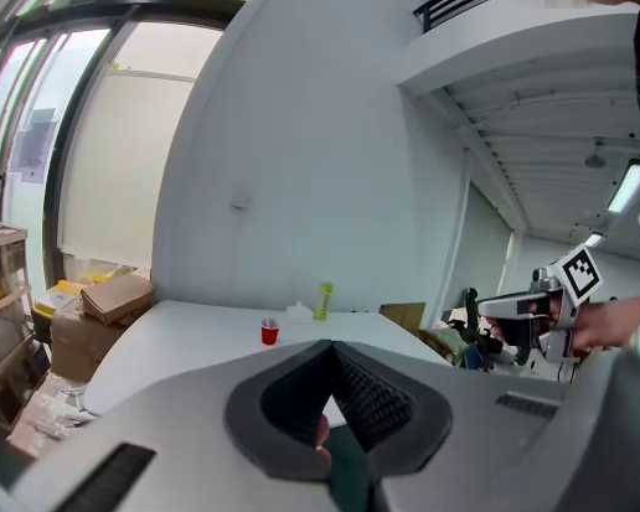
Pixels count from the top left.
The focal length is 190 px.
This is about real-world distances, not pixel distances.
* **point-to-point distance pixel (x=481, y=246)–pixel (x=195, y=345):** 382 centimetres
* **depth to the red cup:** 60 centimetres
